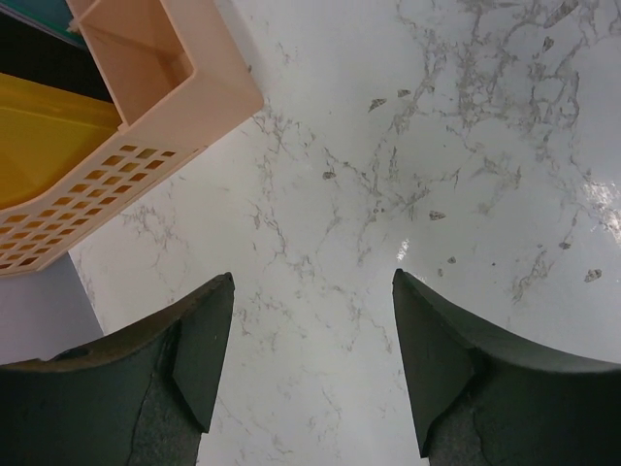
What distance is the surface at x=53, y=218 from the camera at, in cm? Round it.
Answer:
Approx. 32 centimetres.
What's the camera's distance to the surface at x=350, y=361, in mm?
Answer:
Approx. 303 millimetres.
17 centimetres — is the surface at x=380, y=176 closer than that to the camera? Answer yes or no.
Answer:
No.
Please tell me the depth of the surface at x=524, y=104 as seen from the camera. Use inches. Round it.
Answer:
Approx. 10 inches.
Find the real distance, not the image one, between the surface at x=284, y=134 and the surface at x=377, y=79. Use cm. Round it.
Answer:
Approx. 8 centimetres.
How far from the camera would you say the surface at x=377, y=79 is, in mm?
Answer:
Approx. 275 millimetres.
